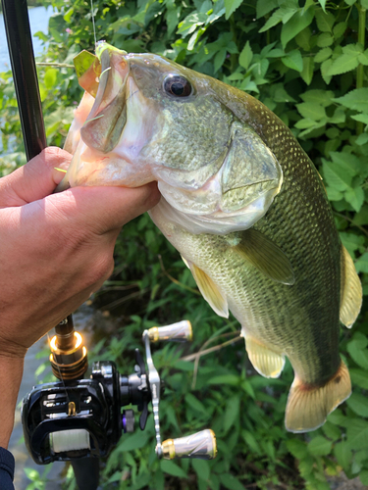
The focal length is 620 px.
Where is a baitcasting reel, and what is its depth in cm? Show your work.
Location: (100, 402)
Endpoints: (22, 408), (212, 431)
Apparent size = sqrt((212 - 22)**2 + (431 - 408)**2) = 191 px
Actual size ~ 11.5 cm
Depth = focal length * actual size / apparent size = 620 * 11.5 / 191 = 37.3 cm
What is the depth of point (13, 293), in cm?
30.1
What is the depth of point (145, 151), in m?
0.298
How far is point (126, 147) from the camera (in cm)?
29.4
